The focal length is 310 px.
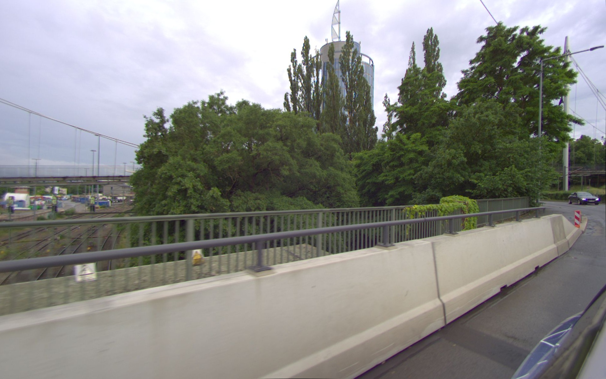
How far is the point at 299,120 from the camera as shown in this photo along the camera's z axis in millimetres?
17465

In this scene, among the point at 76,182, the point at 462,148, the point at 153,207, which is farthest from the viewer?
the point at 76,182

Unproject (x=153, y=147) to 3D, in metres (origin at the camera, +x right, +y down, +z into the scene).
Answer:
(-7.67, -1.92, 16.52)

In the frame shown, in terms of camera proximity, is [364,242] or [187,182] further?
[364,242]

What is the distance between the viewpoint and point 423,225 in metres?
7.53

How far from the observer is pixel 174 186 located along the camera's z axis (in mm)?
14882

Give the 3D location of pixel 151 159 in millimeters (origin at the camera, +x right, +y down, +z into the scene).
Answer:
(-8290, -1397, 17648)

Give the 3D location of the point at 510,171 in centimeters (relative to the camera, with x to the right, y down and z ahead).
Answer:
(1178, -79, 1745)

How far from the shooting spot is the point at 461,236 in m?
9.01

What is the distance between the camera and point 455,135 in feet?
67.7

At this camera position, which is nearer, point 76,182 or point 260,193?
point 260,193

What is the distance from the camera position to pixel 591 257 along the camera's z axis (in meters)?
7.10

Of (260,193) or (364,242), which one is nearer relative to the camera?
(260,193)

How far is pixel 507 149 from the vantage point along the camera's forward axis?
18.8m

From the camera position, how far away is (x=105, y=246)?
4992cm

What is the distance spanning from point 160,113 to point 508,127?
23.1m

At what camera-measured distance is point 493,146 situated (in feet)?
69.9

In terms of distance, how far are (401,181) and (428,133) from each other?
4.83m

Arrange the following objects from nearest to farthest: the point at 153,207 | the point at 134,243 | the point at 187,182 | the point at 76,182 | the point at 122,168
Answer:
the point at 187,182, the point at 153,207, the point at 134,243, the point at 76,182, the point at 122,168

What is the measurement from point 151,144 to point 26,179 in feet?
88.7

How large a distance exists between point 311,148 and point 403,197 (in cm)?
1483

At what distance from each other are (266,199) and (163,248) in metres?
5.70

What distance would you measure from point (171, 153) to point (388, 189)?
1886cm
